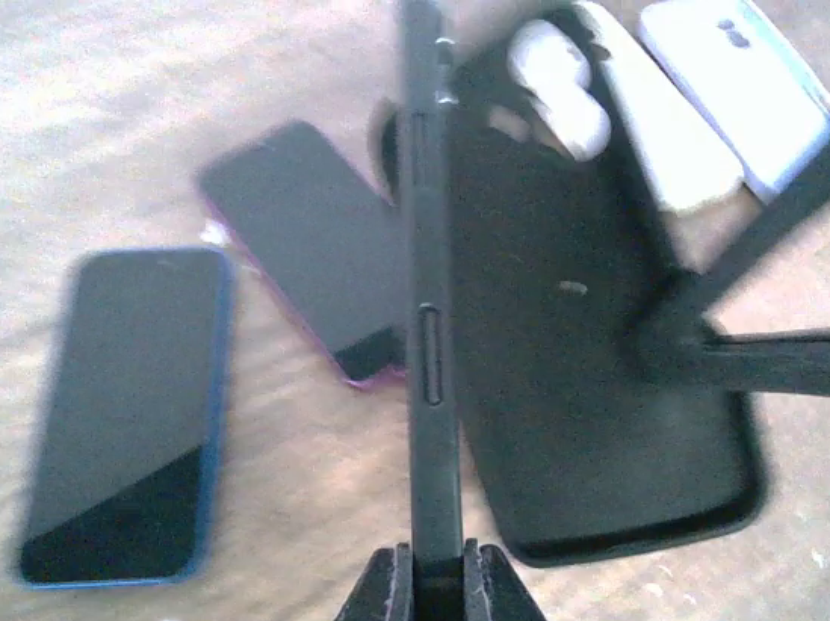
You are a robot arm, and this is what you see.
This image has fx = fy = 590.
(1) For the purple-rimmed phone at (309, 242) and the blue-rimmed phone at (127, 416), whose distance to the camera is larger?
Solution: the purple-rimmed phone
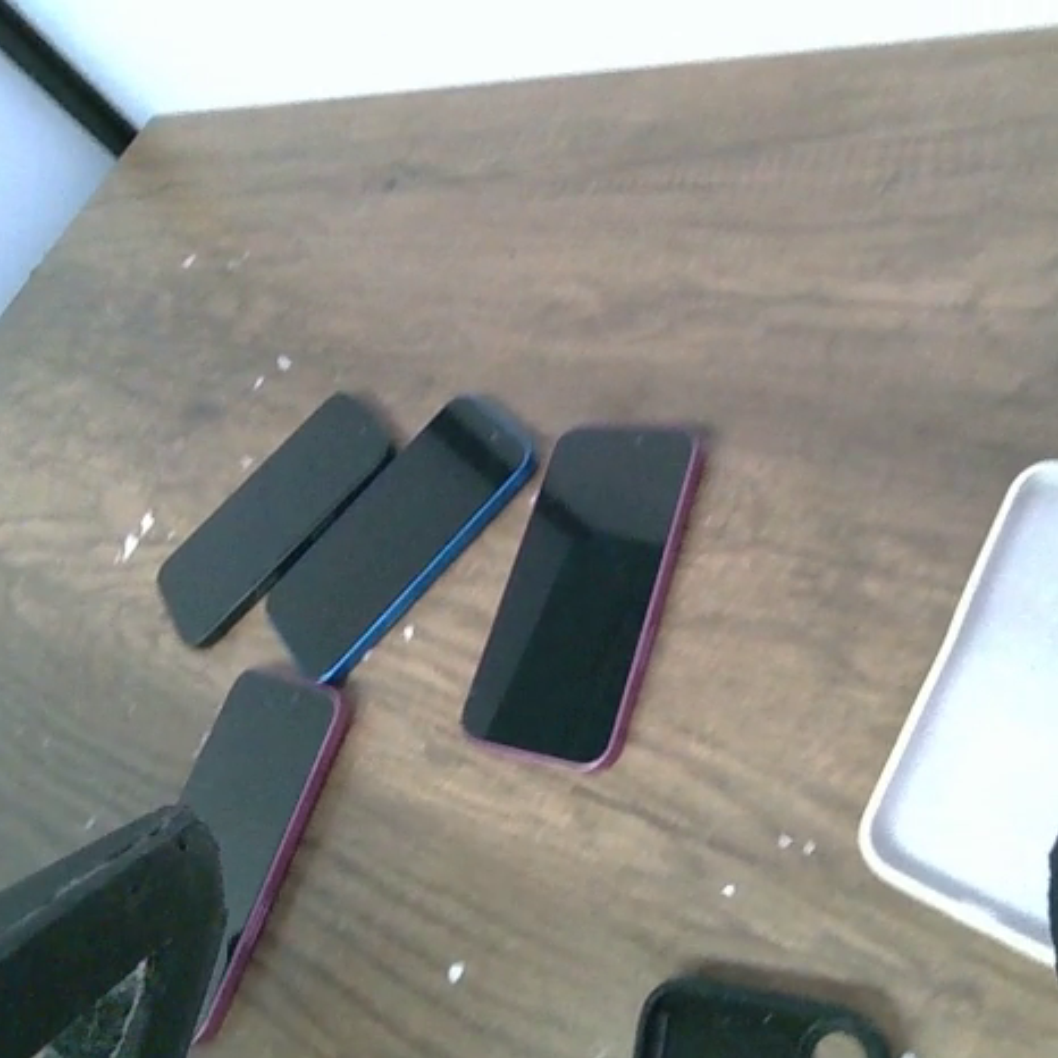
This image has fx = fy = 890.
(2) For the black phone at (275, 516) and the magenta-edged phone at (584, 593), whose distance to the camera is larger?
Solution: the black phone
